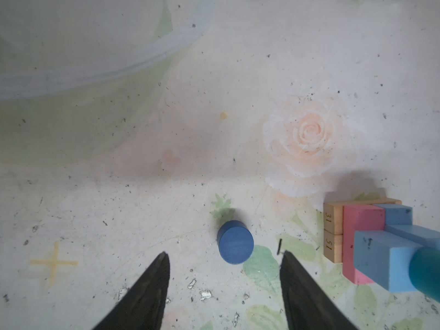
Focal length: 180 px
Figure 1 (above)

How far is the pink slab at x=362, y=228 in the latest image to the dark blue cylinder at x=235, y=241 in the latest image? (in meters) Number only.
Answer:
0.108
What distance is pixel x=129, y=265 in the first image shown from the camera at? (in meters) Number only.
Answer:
0.161
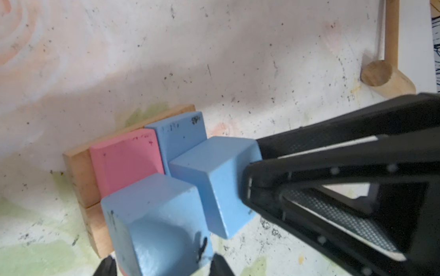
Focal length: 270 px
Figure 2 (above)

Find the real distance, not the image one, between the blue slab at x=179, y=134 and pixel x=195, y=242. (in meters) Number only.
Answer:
0.049
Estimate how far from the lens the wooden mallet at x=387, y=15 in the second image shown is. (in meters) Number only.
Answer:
0.346
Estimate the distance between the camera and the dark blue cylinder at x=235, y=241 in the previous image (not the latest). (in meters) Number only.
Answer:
0.156
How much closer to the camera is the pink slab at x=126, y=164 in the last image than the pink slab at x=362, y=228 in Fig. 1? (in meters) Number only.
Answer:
0.042
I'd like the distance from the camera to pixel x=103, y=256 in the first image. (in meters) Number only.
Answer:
0.159
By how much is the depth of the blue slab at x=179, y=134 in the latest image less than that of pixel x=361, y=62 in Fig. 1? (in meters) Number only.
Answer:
0.053
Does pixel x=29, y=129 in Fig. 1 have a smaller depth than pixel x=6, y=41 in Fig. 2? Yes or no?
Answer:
No
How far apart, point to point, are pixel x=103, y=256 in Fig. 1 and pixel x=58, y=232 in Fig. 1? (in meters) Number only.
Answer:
0.039
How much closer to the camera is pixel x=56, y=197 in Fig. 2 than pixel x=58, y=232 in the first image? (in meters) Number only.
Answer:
0.036
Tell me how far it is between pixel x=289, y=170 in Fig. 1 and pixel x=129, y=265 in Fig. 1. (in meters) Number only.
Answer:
0.162
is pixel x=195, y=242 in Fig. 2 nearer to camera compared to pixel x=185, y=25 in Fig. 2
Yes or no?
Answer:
Yes
